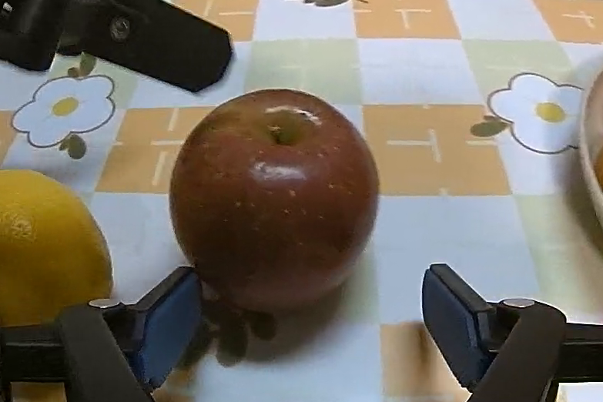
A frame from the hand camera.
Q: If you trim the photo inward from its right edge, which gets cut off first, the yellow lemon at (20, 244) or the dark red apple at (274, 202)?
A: the dark red apple
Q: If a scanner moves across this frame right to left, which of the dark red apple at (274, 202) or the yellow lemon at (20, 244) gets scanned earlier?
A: the dark red apple
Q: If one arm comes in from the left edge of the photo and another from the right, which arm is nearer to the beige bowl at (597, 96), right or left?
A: right
